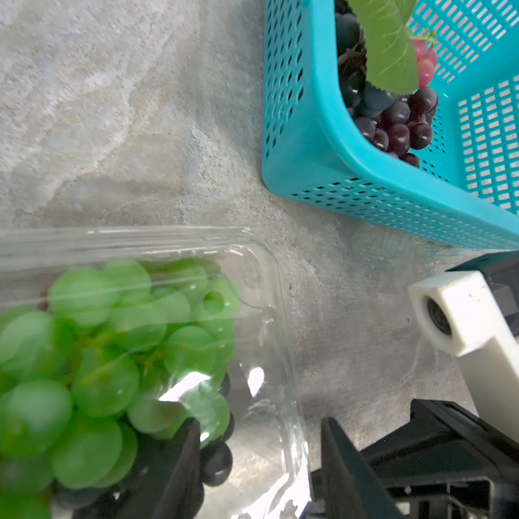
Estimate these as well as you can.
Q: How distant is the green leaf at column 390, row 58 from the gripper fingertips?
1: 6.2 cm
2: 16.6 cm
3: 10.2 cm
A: 2: 16.6 cm
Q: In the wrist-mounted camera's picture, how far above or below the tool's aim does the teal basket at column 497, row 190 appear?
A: up: 1.0 cm
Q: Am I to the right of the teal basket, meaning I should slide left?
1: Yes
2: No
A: 2: No
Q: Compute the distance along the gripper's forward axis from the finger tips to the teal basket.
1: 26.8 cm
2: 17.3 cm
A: 1: 26.8 cm
